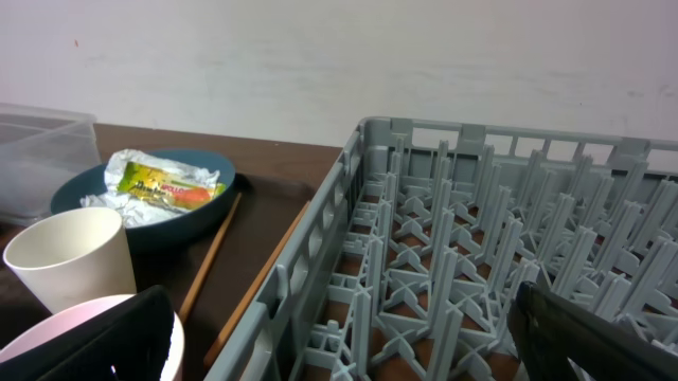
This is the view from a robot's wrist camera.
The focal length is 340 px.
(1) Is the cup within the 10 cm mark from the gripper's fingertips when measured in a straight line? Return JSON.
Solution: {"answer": false}
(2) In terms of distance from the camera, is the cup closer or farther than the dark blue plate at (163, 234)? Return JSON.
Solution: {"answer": "closer"}
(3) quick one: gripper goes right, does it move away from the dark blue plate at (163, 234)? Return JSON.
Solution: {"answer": true}
